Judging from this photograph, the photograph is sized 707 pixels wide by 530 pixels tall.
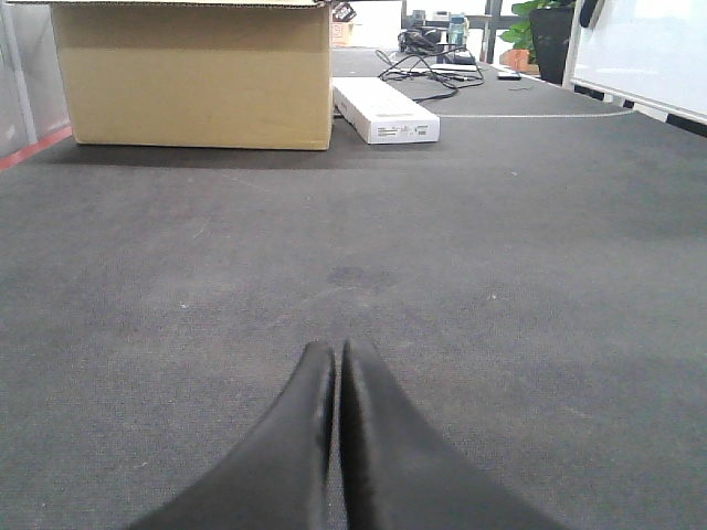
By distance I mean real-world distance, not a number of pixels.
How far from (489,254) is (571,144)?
586 millimetres

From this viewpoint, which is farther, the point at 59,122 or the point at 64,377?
the point at 59,122

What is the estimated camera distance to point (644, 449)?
0.337 metres

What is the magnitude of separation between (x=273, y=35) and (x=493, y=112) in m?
0.676

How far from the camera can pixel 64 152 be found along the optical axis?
96.8 cm

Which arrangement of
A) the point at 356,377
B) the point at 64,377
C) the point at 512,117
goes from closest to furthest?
the point at 356,377 → the point at 64,377 → the point at 512,117

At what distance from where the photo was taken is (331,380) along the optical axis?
101mm

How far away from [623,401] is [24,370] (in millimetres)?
430

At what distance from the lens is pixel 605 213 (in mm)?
713

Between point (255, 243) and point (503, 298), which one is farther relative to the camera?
point (255, 243)

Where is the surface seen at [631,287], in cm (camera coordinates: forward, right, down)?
(52.8, 28.1, 4.7)

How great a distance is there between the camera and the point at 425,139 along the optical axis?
106.7 centimetres

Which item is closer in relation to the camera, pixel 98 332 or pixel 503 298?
pixel 98 332

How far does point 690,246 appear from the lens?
2.032 feet

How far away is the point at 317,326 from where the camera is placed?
0.461 metres

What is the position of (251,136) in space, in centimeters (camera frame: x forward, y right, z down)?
(98.9, -16.1, -18.8)

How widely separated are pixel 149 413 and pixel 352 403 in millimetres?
306

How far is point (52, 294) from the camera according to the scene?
1.665 feet

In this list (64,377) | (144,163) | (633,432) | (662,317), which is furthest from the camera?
(144,163)

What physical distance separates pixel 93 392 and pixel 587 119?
4.060 feet

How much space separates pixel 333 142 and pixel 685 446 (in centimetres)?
81.8

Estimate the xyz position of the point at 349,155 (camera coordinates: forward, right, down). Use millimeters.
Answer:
(979, 17, -153)

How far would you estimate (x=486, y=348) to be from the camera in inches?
17.07
